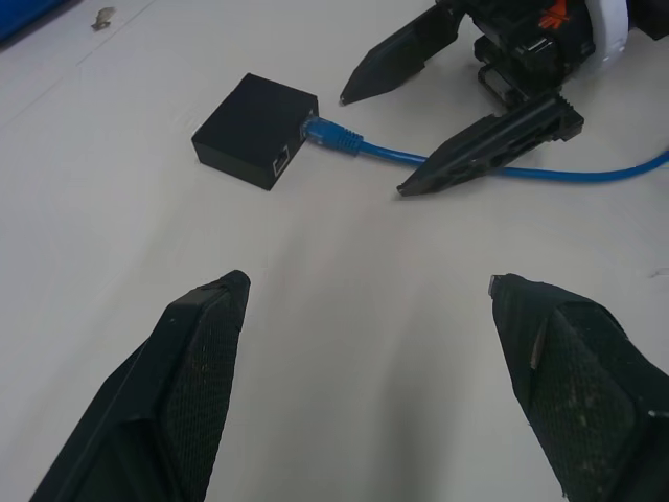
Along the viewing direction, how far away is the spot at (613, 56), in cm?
17.0 cm

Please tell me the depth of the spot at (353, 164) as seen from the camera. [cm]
21.5 cm

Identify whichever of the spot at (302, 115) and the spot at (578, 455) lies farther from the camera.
the spot at (302, 115)

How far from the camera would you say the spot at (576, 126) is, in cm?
17.5 cm

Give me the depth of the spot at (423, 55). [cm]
23.4 cm

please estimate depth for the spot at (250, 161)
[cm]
19.8 cm

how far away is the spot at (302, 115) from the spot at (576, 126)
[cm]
12.6 cm

